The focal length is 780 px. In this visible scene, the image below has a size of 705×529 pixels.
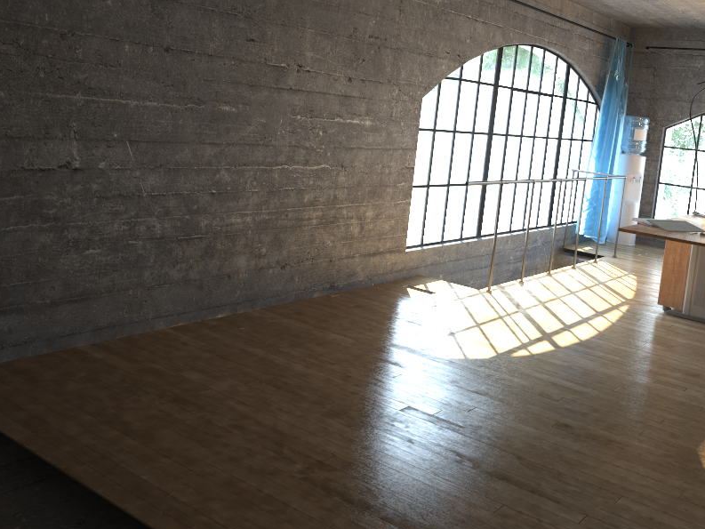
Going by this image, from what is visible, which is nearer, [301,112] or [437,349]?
[437,349]

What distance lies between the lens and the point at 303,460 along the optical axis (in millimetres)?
2939

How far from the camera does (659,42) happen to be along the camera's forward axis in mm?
8761

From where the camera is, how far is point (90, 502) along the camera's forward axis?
8.77 ft

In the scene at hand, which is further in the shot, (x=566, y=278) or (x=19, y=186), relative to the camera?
(x=566, y=278)

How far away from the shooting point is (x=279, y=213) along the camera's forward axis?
4.78 meters

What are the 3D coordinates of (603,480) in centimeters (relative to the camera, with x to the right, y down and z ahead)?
(93, 79, 302)

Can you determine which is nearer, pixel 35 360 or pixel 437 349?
pixel 35 360

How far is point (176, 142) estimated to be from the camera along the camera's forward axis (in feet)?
13.2

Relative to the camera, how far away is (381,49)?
17.2 ft

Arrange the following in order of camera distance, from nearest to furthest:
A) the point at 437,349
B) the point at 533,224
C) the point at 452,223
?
the point at 437,349 < the point at 452,223 < the point at 533,224

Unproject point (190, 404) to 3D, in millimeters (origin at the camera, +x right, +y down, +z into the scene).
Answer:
(-662, 564, 3324)

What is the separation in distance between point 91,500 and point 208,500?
16.1 inches

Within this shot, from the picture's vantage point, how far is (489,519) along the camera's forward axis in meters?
2.66

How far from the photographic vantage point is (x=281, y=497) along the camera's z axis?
2.67 metres

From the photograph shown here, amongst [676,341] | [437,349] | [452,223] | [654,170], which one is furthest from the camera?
[452,223]

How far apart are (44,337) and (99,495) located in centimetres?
134

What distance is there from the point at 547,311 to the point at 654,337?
0.72 metres

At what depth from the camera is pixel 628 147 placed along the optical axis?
880 cm

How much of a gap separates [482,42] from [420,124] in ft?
80.5

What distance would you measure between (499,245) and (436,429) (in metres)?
4.13

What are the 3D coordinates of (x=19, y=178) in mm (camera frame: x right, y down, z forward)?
(-1446, -375, 3408)

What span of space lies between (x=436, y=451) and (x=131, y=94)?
7.10ft
